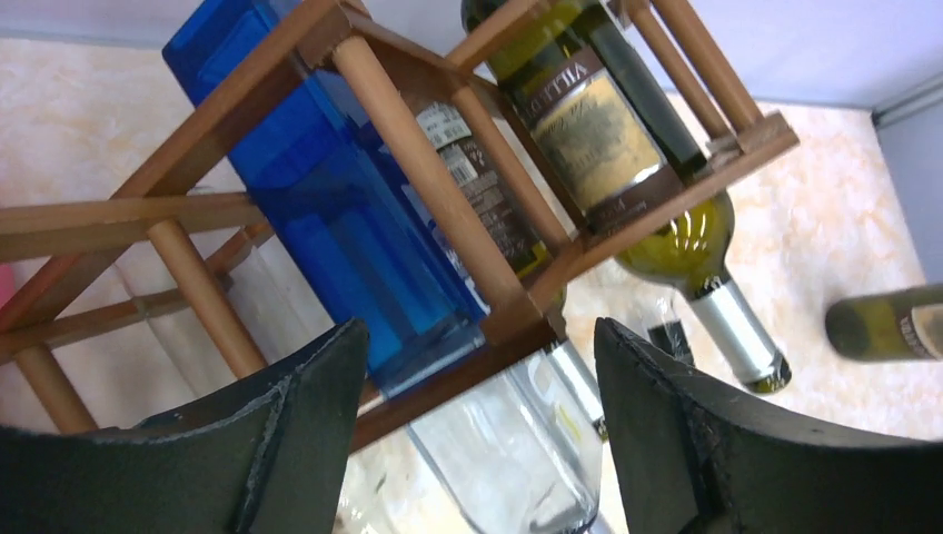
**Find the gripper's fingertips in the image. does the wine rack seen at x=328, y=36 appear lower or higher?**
higher

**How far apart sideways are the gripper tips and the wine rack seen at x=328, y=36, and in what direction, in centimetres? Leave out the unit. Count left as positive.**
4.7

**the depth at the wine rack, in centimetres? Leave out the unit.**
14.8

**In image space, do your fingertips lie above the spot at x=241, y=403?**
yes

